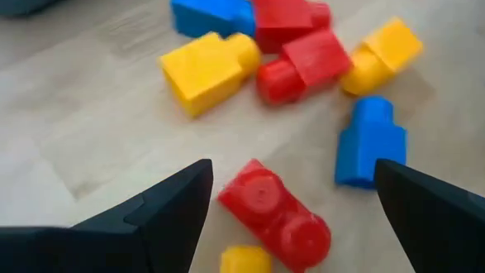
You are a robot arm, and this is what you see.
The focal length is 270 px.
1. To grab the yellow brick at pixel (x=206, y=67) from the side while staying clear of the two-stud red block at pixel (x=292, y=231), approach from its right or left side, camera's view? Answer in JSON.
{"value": "left"}
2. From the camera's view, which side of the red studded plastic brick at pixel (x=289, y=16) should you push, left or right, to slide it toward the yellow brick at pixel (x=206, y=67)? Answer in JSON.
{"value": "right"}
